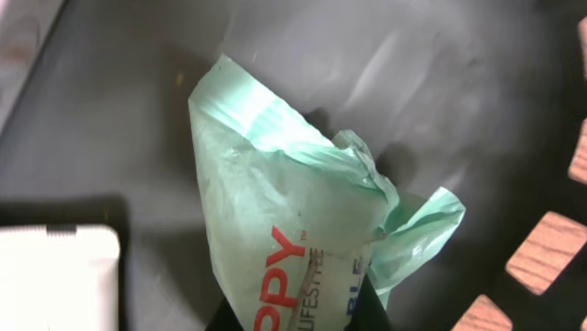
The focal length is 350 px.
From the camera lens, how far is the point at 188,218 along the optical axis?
0.111 meters

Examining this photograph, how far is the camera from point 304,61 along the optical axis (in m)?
0.103

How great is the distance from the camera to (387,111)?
11.2cm

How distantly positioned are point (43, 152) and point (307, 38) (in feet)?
0.265

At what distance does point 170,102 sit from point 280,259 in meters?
0.057

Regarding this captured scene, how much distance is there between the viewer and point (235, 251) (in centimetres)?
7.1

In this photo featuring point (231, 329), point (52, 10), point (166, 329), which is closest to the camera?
point (231, 329)

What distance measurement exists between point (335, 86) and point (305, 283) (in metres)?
0.062

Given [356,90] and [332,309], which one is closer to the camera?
[332,309]

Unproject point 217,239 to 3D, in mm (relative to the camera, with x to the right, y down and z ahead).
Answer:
(-16, 16, 74)

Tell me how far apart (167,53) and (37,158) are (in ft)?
0.155

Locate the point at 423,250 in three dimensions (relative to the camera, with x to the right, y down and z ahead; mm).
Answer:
(37, 24, 100)

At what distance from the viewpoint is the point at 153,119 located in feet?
0.327

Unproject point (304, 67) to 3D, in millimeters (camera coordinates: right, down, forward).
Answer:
(3, -29, 103)

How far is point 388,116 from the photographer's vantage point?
0.112 metres

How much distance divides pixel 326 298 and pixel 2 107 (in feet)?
0.310

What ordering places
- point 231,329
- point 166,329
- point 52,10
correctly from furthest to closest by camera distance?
point 166,329 > point 52,10 > point 231,329

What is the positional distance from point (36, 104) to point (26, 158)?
1.6 centimetres

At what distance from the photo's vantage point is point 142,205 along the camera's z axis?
0.106m

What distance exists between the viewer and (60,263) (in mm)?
103

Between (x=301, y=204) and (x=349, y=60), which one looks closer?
(x=301, y=204)

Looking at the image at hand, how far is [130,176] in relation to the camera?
4.05 inches

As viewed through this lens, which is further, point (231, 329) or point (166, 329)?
point (166, 329)
